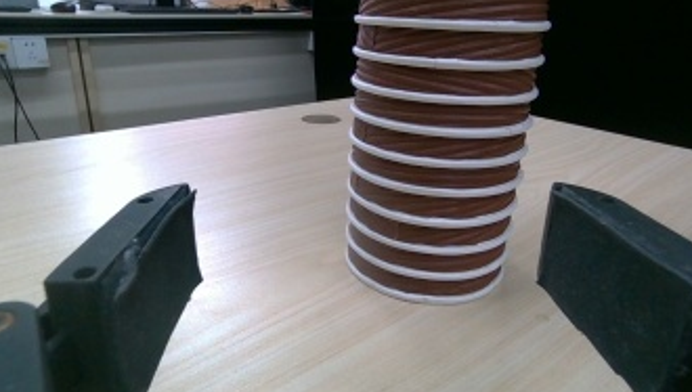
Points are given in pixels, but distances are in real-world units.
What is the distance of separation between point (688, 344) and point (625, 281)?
13mm

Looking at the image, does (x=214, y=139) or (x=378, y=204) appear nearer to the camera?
(x=378, y=204)

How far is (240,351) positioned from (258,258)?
0.240ft

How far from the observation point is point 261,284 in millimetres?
234

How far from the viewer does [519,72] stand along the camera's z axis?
7.57 inches

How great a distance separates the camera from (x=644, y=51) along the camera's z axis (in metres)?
0.797

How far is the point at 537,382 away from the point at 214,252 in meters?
0.173

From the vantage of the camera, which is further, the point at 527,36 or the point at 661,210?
the point at 661,210

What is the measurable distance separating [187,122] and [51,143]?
14.3 centimetres

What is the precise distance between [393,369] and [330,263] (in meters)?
0.082

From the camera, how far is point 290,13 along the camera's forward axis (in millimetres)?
1692

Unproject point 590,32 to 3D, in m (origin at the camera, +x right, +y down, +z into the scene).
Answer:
(0.456, -0.307, 0.861)

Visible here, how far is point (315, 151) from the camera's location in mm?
439

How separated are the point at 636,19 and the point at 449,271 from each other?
810 millimetres

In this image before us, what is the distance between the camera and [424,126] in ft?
0.631

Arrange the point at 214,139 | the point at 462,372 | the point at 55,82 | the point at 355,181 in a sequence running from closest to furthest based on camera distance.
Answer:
1. the point at 462,372
2. the point at 355,181
3. the point at 214,139
4. the point at 55,82

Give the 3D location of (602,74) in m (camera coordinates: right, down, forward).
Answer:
(0.475, -0.226, 0.856)

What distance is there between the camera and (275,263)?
0.829 ft

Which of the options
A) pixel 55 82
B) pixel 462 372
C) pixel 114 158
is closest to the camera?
pixel 462 372

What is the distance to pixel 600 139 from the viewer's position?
517 millimetres

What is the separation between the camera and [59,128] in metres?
1.358

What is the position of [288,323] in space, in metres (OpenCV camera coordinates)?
(-0.026, 0.058, 0.207)

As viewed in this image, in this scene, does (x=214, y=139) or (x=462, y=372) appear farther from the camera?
(x=214, y=139)
